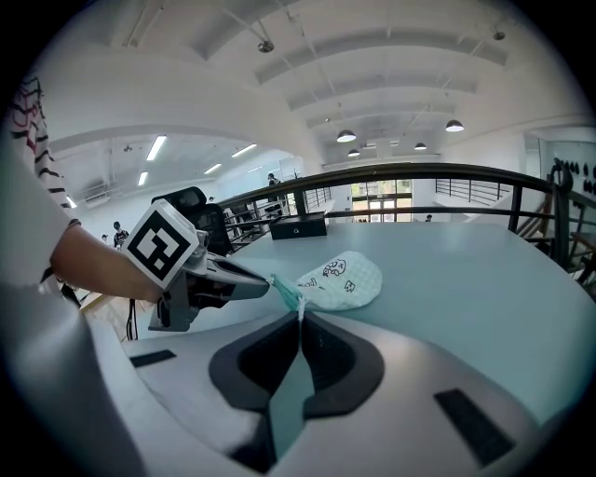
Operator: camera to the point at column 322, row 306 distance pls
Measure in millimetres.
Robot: 202
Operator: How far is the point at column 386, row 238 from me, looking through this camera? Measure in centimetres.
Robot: 44.5
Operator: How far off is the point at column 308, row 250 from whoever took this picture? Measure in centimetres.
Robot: 47.5
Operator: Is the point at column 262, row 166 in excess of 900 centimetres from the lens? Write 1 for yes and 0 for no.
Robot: 0
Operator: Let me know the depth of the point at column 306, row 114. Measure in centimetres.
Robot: 339.8
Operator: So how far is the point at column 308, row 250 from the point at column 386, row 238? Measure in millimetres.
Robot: 277
